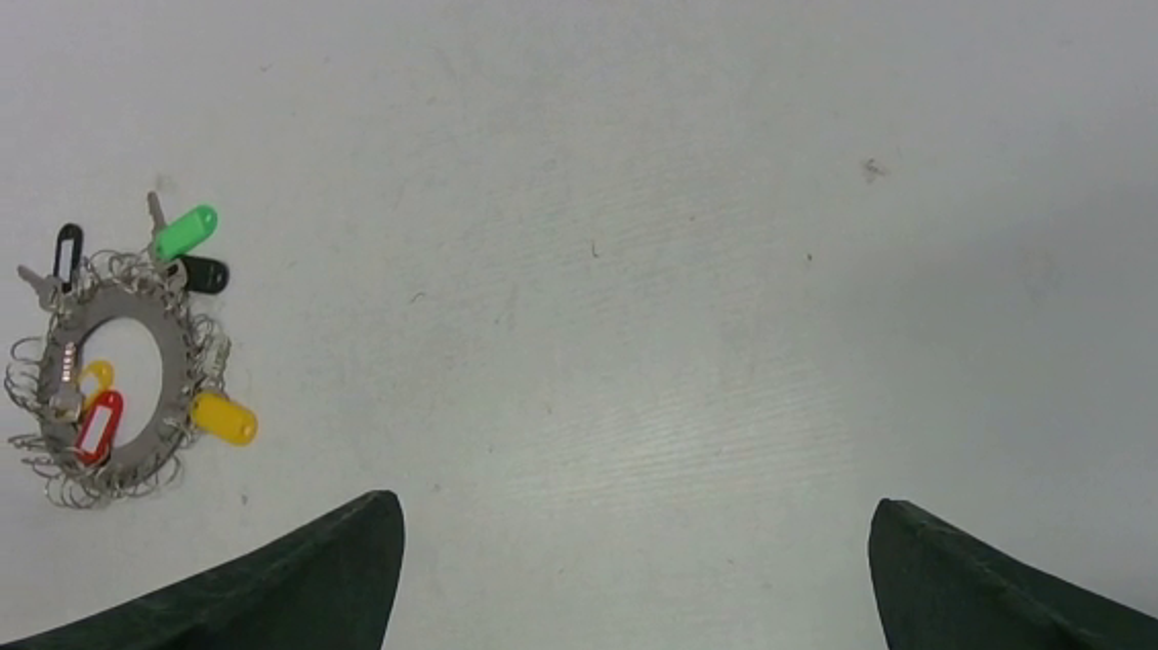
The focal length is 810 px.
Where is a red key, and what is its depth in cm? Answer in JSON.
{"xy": [103, 419], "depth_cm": 51.7}
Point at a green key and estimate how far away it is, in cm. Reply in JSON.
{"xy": [189, 230], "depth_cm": 50.9}
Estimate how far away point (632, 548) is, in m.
0.40
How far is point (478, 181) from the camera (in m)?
0.45
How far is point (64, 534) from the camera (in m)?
0.52
